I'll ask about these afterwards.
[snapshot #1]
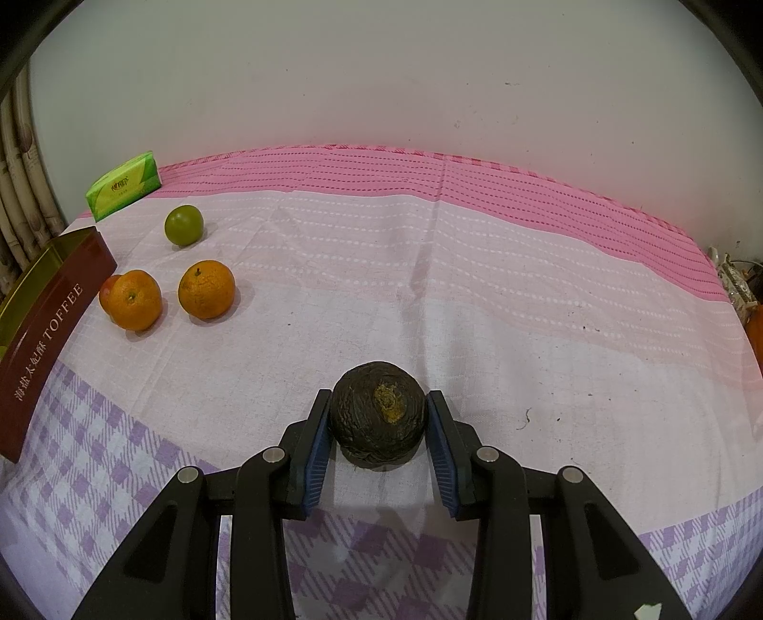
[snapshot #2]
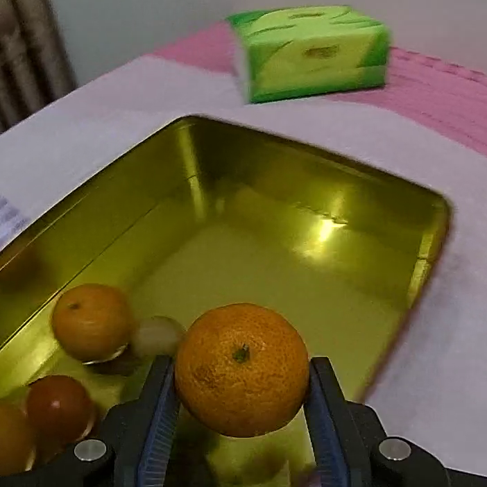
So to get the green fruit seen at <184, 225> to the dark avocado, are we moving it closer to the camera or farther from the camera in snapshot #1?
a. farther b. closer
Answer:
b. closer
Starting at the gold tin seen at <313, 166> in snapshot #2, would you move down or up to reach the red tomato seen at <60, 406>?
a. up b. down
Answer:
b. down
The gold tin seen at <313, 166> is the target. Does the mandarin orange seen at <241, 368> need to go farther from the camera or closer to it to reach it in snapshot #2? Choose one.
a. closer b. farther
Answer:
b. farther
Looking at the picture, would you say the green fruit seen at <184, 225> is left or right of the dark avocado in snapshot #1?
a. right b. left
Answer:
b. left
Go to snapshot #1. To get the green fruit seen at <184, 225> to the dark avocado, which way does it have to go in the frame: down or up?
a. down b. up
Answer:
a. down
